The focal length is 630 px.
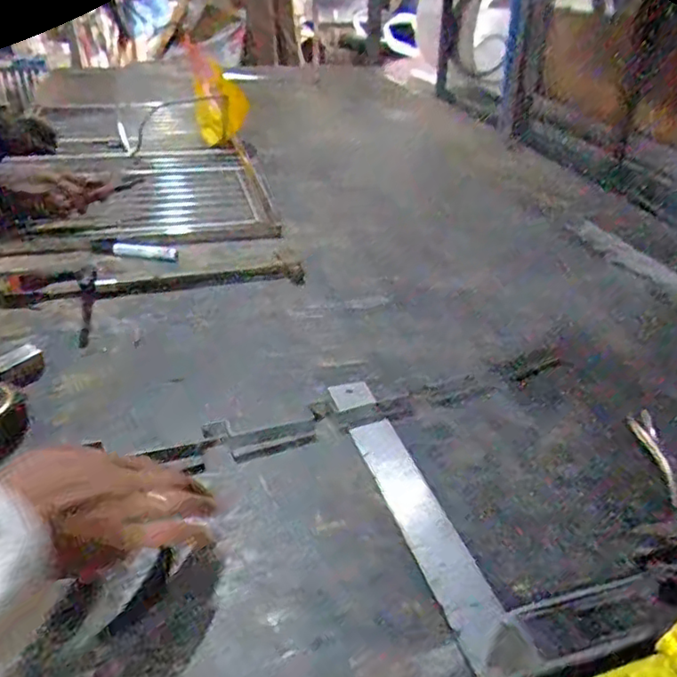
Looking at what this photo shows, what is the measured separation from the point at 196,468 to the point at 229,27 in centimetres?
228.3

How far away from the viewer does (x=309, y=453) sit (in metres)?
0.583

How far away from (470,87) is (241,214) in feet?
5.923

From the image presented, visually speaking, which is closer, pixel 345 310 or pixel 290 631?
pixel 290 631

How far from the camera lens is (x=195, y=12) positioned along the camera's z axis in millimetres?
2402

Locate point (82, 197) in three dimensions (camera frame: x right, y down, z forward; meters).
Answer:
(-0.382, -0.211, 0.940)

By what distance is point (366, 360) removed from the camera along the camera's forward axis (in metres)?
0.712

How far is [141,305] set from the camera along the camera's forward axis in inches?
31.30

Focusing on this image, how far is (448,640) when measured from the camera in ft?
1.424

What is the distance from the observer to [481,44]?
2467 mm

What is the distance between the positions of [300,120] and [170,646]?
1.630 m

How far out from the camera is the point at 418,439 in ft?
2.039

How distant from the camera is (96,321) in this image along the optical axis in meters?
0.762

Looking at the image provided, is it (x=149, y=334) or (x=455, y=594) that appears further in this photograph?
(x=149, y=334)

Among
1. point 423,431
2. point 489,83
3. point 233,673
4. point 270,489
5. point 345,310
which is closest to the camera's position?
point 233,673

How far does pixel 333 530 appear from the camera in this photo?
0.513m

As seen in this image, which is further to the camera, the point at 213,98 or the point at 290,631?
the point at 213,98

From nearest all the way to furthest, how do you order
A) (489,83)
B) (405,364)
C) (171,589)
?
1. (171,589)
2. (405,364)
3. (489,83)

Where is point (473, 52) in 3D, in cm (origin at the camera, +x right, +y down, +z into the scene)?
(53.2, -112.6, 249.0)

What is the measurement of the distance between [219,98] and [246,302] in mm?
675

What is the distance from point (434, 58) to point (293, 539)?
248.0cm

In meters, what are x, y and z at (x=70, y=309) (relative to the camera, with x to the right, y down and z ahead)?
(-0.338, -0.037, 0.794)

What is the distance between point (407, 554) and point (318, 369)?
0.269 m
